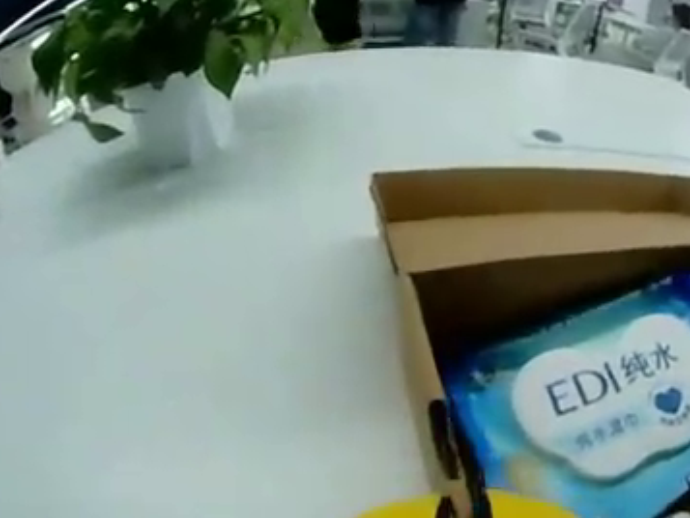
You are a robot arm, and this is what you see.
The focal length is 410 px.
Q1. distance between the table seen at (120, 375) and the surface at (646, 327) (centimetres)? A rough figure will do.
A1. ~34 centimetres

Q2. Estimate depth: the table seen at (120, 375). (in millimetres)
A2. Around 264 millimetres.

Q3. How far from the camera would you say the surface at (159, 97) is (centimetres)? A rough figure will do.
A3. I'd estimate 43 centimetres.

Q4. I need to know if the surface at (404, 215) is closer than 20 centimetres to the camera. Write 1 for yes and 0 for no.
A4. 0

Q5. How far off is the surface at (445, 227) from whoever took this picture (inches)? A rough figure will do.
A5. I'd estimate 11 inches.

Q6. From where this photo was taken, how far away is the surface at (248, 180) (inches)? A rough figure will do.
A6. I'd say 17 inches.

